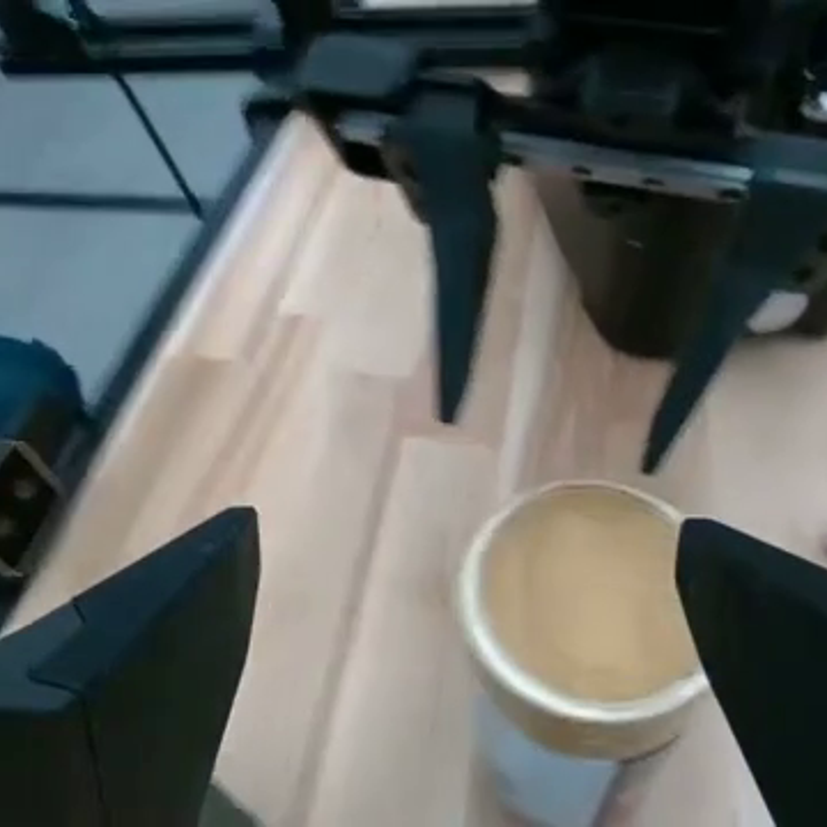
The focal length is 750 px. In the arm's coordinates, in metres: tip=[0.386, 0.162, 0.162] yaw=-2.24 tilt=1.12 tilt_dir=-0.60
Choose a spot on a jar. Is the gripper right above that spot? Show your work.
Jar: at (586, 621)
Where the gripper would land: (494, 703)
Offset right in the image ≈ 0.021 m
Offset up in the image ≈ 0.017 m
Image right, in the arm's axes = (cos(yaw), sin(yaw)) = (cos(-2.24), sin(-2.24)) = (-0.620, -0.784)
Image up, in the arm's axes = (-sin(yaw), cos(yaw)) = (0.784, -0.620)
Move = offset right × image right + offset up × image up = 0.021 × (-0.620, -0.784) + 0.017 × (0.784, -0.620) = (0.000, -0.027) m
Target = tip + move = (0.386, 0.162) + (0.000, -0.027) = (0.386, 0.135) m
Distance to move = √(0.000² + (-0.027)²) = 0.027 m
Lined up (within 0.02 m)? 0.027 ≥ 0.02, so no
